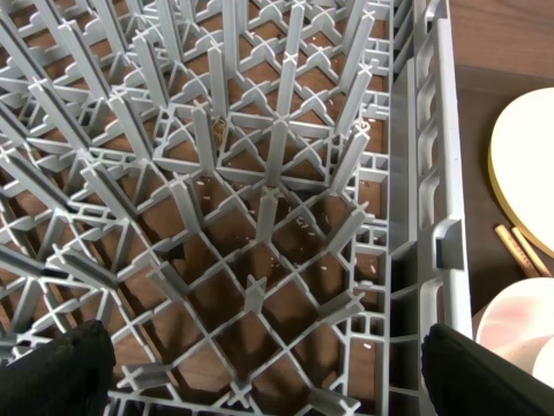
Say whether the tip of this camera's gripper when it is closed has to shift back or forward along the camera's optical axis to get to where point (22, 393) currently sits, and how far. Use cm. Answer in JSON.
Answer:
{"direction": "back", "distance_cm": 3.2}

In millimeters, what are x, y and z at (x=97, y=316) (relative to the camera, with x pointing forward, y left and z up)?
(265, 129, -78)

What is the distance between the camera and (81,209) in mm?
290

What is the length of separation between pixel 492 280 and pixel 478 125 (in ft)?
0.501

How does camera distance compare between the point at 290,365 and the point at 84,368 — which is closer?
the point at 84,368

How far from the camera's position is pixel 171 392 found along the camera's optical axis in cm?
24.9

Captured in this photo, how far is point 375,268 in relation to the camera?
11.77 inches

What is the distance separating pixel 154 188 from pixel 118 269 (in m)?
0.072

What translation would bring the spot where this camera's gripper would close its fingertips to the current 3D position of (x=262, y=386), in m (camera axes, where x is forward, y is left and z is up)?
(0.167, 0.007, -0.092)

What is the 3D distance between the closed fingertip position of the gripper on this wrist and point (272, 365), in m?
0.190

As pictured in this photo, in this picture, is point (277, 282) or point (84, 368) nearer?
point (84, 368)

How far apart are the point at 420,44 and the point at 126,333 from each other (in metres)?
0.324

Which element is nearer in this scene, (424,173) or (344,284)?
(424,173)

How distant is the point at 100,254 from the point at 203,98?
16.4 centimetres

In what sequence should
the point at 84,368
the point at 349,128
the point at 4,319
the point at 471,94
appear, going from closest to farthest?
the point at 84,368 → the point at 4,319 → the point at 349,128 → the point at 471,94

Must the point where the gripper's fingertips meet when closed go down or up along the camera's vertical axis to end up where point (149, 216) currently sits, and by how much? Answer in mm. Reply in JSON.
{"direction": "up", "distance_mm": 27}

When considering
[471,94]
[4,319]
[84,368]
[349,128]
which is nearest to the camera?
[84,368]

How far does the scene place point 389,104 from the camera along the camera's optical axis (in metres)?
0.357

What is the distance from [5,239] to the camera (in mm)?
277

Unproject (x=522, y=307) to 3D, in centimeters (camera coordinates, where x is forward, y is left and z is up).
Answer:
(27.0, -17.5, -7.1)

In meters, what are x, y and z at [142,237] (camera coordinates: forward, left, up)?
(0.290, 0.105, -0.023)

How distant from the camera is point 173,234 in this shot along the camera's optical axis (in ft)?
0.983

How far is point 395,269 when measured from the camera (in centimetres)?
29.0

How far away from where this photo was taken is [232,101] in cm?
35.2

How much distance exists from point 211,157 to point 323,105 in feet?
0.387

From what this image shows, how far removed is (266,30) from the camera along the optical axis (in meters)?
0.390

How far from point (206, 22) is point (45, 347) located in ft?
1.249
